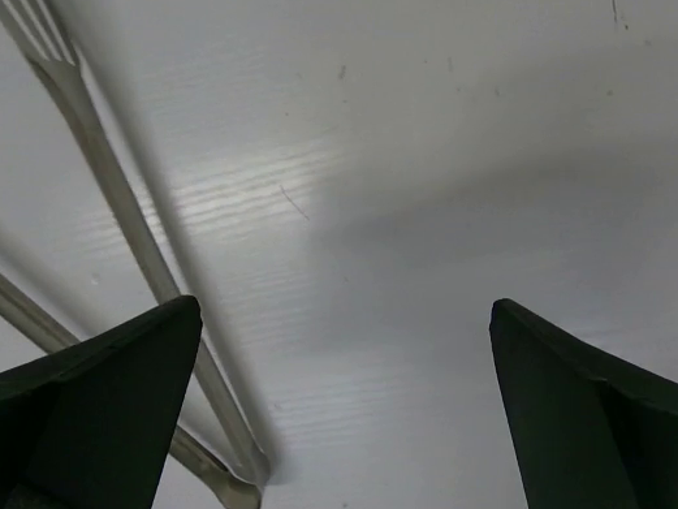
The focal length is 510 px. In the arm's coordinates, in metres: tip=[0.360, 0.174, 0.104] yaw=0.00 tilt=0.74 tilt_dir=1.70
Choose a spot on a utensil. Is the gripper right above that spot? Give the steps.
Utensil: at (26, 11)
Spot straight below the gripper: (372, 261)
Error right in the image ≈ -0.155 m
Error up in the image ≈ 0.110 m
Image right, in the arm's axes = (cos(yaw), sin(yaw)) = (cos(0.00), sin(0.00)) = (1.000, 0.000)
Image up, in the arm's axes = (-sin(yaw), cos(yaw)) = (0.000, 1.000)
Move = error right * image right + error up * image up = -0.155 * (1.000, 0.000) + 0.110 * (0.000, 1.000) = (-0.155, 0.110) m
New position = tip + move = (0.360, 0.174) + (-0.155, 0.110) = (0.205, 0.284) m
Distance to move = sqrt((-0.155)^2 + 0.110^2) = 0.190 m
Lined up (within 0.02 m)? 0.190 >= 0.02, so no
